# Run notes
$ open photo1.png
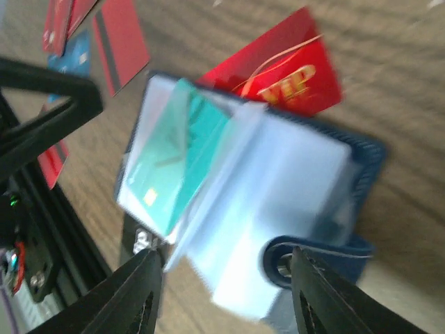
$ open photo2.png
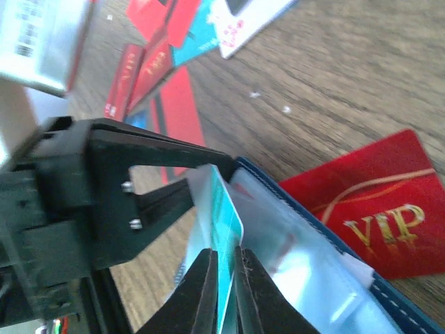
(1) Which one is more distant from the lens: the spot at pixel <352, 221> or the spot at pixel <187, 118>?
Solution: the spot at pixel <187, 118>
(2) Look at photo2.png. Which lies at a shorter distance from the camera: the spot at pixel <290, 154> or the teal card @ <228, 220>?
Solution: the teal card @ <228, 220>
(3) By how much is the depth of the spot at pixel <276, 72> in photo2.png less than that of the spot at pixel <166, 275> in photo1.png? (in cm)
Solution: 3.1 cm
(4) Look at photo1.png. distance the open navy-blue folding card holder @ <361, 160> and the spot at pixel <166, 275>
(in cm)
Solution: 14.5 cm
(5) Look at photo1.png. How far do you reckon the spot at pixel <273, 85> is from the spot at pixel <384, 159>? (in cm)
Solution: 6.5 cm
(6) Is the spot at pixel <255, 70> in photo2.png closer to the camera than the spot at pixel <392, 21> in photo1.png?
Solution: nope
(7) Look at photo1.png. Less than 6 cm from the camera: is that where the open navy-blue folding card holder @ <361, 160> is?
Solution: nope
